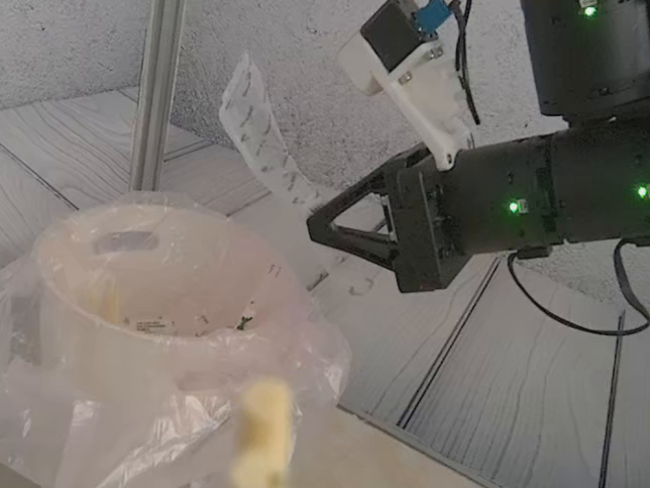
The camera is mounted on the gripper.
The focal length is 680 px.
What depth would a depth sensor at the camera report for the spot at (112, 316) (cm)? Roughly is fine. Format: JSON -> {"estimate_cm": 52}
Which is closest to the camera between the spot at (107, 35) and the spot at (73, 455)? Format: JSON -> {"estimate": "spot at (73, 455)"}
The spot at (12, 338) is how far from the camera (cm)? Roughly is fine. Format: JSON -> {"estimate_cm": 41}
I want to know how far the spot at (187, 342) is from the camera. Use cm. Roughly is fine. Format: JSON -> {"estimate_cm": 41}
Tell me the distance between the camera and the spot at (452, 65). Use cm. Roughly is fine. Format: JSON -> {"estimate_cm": 38}
